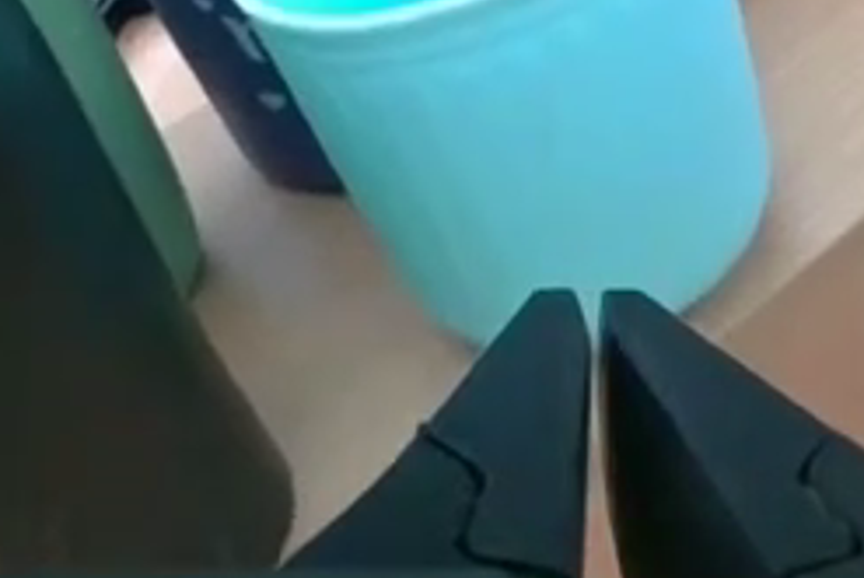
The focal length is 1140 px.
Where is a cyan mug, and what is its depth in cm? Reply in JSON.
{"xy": [515, 36], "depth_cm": 17.2}
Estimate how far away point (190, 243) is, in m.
0.284
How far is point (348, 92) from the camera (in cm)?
18.5
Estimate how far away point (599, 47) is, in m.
0.177
